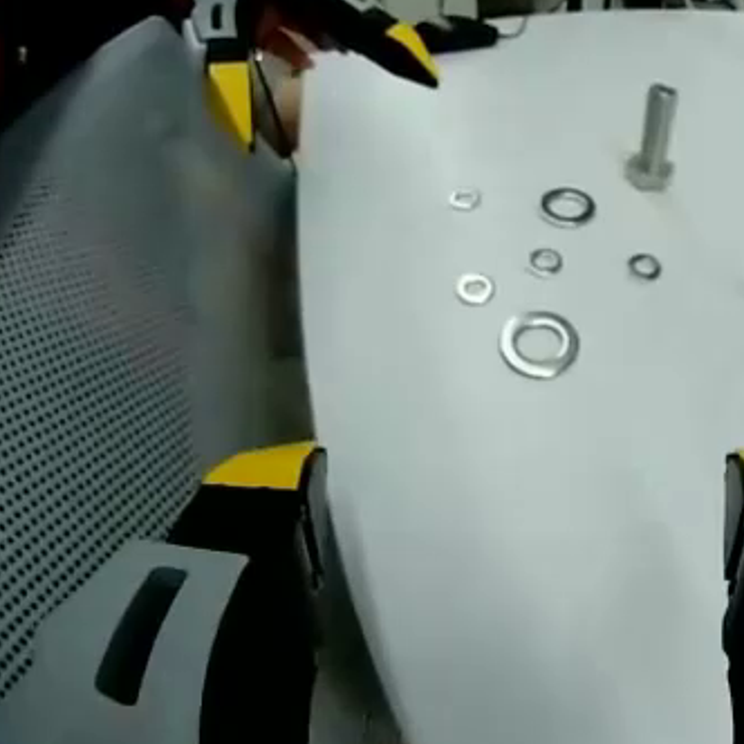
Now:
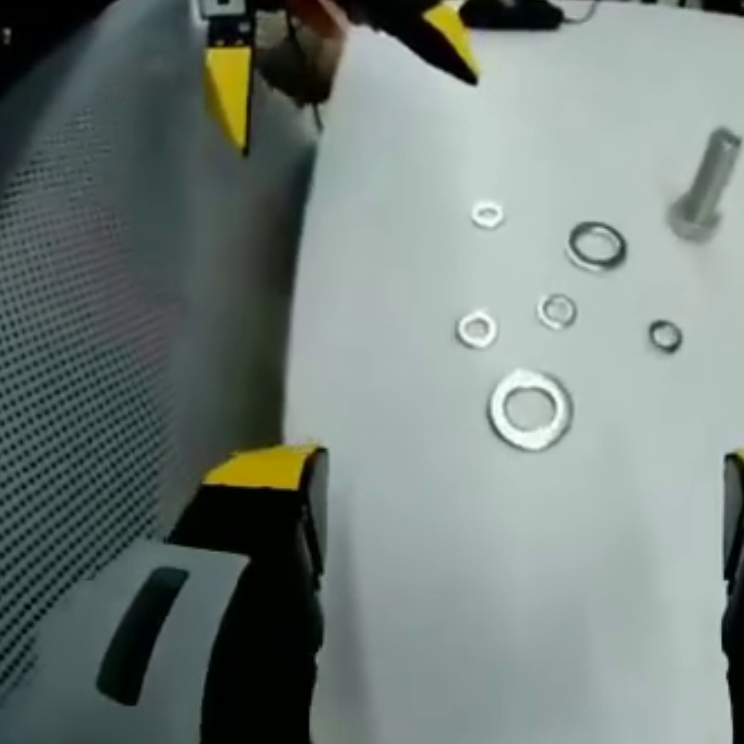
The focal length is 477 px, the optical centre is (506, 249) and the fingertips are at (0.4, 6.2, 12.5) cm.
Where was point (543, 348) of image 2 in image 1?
[537, 293]
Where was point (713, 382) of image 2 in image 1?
[695, 301]
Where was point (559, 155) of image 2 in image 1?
[518, 142]
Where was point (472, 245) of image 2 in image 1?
[455, 224]
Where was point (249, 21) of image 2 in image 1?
[242, 42]
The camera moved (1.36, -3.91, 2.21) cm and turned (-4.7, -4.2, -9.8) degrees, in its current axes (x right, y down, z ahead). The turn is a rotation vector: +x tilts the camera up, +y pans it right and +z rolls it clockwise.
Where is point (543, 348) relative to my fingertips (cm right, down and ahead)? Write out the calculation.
In image 1: (537, 293)
Lens distortion: small
Corrected for the turn = (537, 293) rotated by (4.7, 4.2, 9.8) degrees = (567, 262)
Parallax in y = 262 - 348 = -86 px
Pixels from centre = 262 - 249 = 13 px
Depth = (focal length * move down - pixels from centre * move ahead) / parallax = (477 * (-3.91) - 13 * 2.21) / (-86) = (-1865.07 - 28.73) / (-86) = -1893.8 / (-86) = 22.0 cm
Right of the camera = (x - centre x) * depth / focal length = (543 - 506) * 22.0 / 477 = 1.7 cm
Down from the camera = (y - centre y) * depth / focal length = (348 - 249) * 22.0 / 477 = 4.6 cm
Offset = (right, down, depth) - fingertips = (1.7, 4.6, 22.0) - (0.4, 6.2, 12.5) = (1.3, -1.6, 9.5) cm
Between the fingers? no
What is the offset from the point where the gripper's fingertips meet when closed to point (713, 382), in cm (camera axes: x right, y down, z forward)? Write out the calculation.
In image 1: (695, 301)
Lens distortion: too large to triangulate
Estimated depth: about 20.5 cm
Right of the camera: about 9.8 cm
Down from the camera: about 6.3 cm
Offset = (right, down, depth) - fingertips = (9.8, 6.3, 20.5) - (0.4, 6.2, 12.5) = (9.4, 0.1, 8.0) cm
Between the fingers? no
